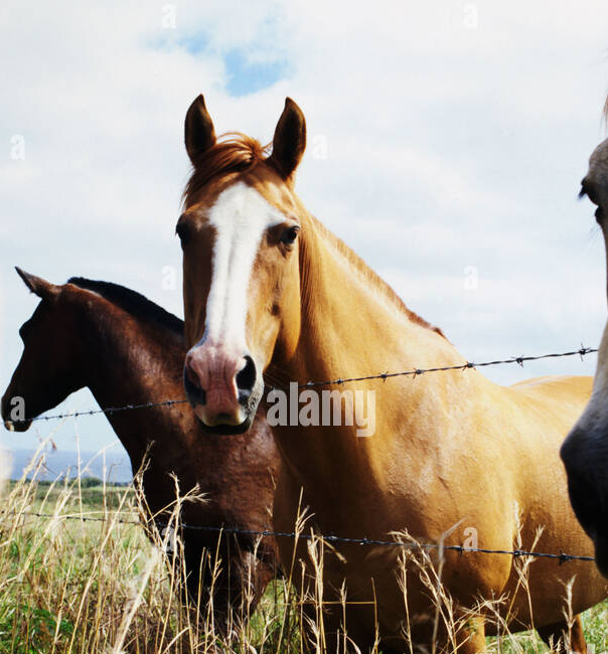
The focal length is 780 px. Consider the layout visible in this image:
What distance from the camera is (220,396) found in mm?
2632

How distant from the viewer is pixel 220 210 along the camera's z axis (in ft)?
10.3

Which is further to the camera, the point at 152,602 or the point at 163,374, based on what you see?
the point at 163,374

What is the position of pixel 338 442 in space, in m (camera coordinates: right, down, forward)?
(0.13, 0.45, 2.95)

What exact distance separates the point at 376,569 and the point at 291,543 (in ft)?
1.46

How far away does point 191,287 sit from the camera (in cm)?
318

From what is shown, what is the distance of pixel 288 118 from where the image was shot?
11.5 feet

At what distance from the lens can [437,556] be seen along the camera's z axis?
2.82 m

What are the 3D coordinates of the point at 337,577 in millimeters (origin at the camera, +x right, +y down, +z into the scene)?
(132, 981, 2943)

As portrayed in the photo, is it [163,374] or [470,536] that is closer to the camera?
[470,536]

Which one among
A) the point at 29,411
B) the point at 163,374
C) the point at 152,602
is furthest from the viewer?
the point at 29,411

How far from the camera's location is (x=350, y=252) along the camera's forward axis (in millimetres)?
3633

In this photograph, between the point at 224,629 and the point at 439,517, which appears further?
the point at 224,629

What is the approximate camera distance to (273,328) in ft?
9.86

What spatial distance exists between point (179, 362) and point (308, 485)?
1.79 m

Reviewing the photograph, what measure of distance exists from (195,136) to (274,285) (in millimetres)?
1050

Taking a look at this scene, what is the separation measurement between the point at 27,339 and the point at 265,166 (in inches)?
101

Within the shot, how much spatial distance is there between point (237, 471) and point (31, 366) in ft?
5.96

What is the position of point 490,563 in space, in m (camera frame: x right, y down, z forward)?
(0.73, 0.92, 2.92)

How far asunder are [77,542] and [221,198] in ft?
6.98

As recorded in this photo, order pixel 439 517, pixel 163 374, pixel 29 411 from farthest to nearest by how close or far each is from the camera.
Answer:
pixel 29 411
pixel 163 374
pixel 439 517

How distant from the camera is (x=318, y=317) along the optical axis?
3.22m

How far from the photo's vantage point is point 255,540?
4.04 m
